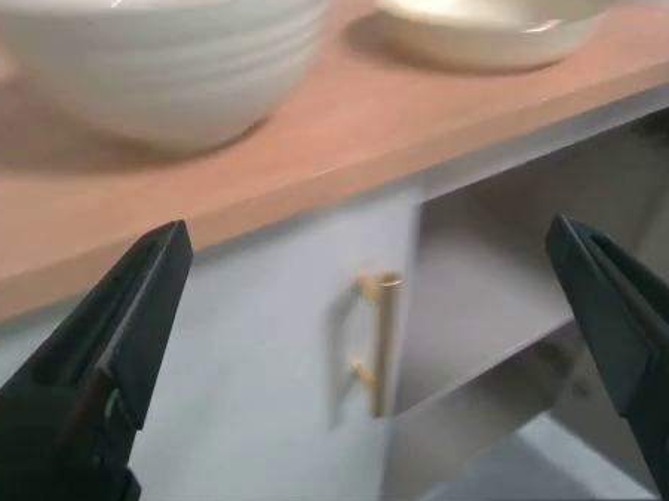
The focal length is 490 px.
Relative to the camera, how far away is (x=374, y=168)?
0.811ft

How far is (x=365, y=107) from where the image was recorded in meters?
0.276

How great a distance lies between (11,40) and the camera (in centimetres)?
18.1

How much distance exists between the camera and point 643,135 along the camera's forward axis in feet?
1.874

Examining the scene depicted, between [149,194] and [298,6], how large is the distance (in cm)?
10.4

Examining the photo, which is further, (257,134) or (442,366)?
(442,366)

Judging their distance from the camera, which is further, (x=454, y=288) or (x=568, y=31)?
(x=454, y=288)

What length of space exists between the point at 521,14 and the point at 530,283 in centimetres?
44.5

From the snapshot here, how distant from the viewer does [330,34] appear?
0.347m

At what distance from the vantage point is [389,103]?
0.280 meters

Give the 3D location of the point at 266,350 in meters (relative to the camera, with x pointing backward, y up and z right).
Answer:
(-0.322, -0.066, -0.045)

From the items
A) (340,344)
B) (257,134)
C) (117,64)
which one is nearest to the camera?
(117,64)

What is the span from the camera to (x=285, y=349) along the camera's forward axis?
0.333m

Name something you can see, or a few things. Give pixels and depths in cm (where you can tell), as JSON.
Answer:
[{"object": "ribbed cream bowl", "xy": [152, 51], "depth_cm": 17.5}, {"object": "brass handle", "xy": [384, 341], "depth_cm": 34.9}, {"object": "shallow cream dish", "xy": [488, 20]}]

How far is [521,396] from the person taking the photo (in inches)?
33.97

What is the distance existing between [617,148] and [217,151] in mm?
553

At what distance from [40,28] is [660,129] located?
0.614 metres

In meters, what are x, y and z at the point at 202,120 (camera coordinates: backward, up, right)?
(-0.212, 0.056, -0.057)
